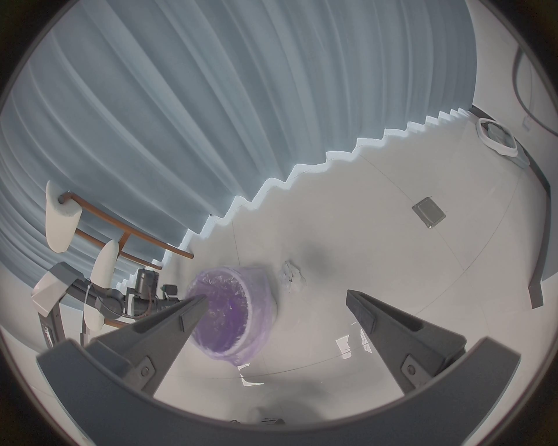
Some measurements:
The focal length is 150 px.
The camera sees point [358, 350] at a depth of 339 mm.
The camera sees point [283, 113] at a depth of 550 mm.
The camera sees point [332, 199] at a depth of 649 mm.
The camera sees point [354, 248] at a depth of 513 mm.
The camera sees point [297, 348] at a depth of 406 mm.
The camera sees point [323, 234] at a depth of 586 mm.
